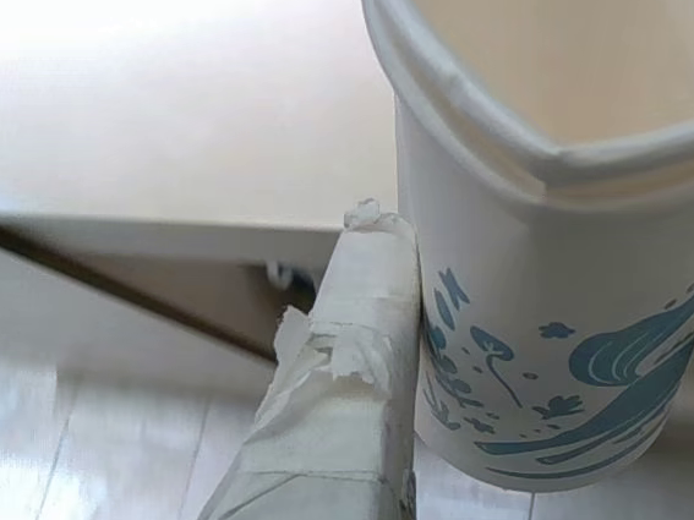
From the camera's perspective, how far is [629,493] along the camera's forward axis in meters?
1.165

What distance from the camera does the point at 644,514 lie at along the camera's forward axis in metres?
1.145

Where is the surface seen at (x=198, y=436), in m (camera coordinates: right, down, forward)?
(-0.253, 0.312, 1.458)

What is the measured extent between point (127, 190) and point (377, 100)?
0.185 m

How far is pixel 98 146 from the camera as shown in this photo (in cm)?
60.5

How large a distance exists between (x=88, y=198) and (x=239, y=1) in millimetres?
173

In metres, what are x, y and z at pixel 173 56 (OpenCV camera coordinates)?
(-0.119, -0.143, 0.607)

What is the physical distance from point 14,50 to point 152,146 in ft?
0.644

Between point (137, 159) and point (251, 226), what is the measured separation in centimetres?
12.0

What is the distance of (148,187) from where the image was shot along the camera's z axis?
565mm

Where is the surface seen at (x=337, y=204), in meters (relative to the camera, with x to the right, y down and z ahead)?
(-0.004, -0.032, 0.485)

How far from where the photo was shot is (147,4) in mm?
644

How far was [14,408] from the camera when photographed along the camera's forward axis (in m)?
1.650

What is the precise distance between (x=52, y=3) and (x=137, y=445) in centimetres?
99.2

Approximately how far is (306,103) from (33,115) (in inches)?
9.41

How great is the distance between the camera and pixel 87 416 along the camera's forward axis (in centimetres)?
158.1

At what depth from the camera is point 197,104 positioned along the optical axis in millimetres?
576

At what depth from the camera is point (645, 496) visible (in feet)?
3.788
